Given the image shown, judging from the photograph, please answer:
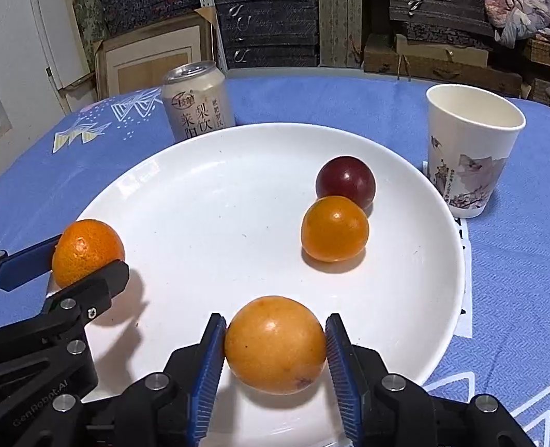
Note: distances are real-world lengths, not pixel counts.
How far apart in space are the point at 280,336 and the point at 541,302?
17.4 cm

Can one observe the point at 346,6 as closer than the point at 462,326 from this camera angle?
No

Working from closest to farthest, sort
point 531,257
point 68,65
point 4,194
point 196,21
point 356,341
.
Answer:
point 356,341 < point 531,257 < point 4,194 < point 196,21 < point 68,65

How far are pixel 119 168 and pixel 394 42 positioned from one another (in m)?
1.099

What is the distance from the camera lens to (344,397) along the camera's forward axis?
3.06 inches

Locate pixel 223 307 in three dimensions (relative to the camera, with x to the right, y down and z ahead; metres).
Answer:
(-0.030, 0.048, 0.176)

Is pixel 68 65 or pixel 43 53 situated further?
pixel 68 65

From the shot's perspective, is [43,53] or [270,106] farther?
[43,53]

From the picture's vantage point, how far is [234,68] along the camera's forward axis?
4.023 ft

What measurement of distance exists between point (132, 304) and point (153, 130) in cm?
26.8

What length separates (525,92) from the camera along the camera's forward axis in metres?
0.819

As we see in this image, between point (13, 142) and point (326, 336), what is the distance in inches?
57.47

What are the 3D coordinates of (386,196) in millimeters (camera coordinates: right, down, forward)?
(76, -19, 208)

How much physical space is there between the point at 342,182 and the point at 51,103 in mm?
1486

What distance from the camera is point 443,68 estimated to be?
928 mm

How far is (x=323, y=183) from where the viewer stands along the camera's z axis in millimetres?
202

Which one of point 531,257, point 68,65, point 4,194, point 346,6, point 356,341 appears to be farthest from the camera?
point 68,65

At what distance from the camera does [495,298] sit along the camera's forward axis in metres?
0.158

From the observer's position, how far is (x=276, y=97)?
381mm

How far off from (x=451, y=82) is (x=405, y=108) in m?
0.871

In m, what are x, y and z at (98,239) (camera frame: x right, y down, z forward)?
(-0.092, 0.007, 0.149)

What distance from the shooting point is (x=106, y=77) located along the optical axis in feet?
4.031

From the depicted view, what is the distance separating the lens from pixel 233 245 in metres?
0.210
